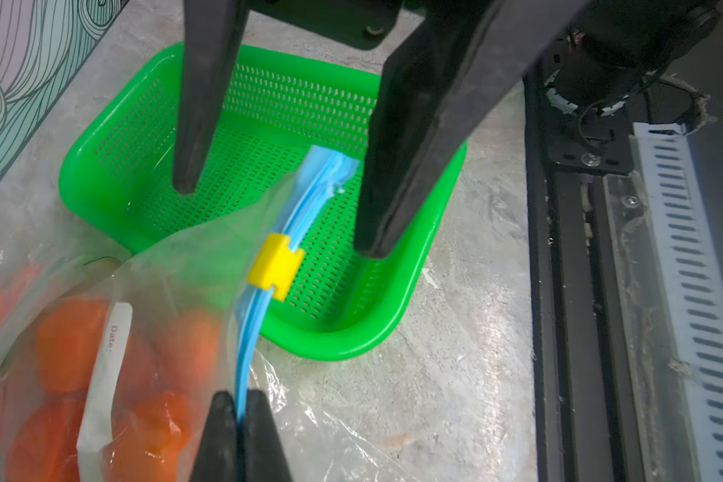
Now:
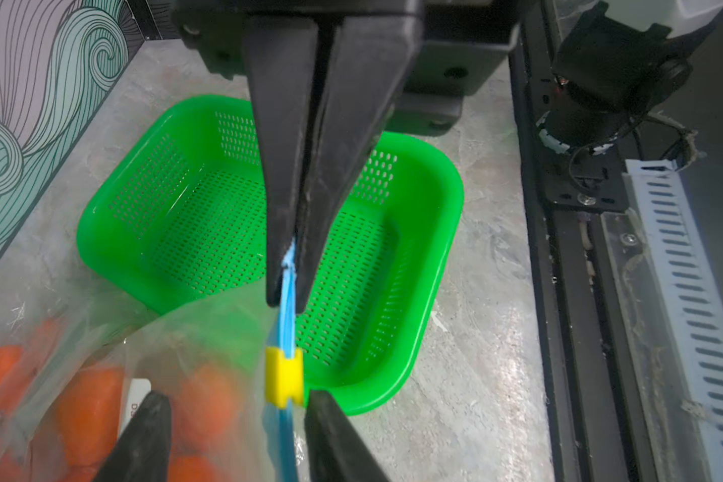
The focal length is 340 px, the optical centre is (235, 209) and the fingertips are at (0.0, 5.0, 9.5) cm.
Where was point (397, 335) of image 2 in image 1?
[387, 285]
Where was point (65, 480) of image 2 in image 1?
[42, 411]
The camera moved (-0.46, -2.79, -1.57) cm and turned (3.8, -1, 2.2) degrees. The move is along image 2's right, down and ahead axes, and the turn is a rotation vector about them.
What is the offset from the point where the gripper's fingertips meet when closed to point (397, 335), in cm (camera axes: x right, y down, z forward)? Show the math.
In image 1: (387, 285)
Lens distortion: small, but non-square pixels can throw off triangulation
Depth by eye ≈ 26.6 cm
Right of the camera ≈ 12.7 cm
Down from the camera ≈ 9.2 cm
From the fingertips = (right, down, depth) - fingertips = (12.7, 9.2, 26.6) - (0.0, 5.0, 9.5) = (12.7, 4.2, 17.1) cm
Between the fingers? no
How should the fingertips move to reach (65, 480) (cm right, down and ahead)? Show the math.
In image 1: (42, 411)
Lens distortion: small, but non-square pixels can throw off triangulation
Depth by eye ≈ 25.1 cm
Right of the camera ≈ -12.6 cm
Down from the camera ≈ 18.7 cm
From the fingertips = (right, down, depth) - fingertips = (-12.6, 18.7, 25.1) - (0.0, 5.0, 9.5) = (-12.6, 13.7, 15.6) cm
Between the fingers? no
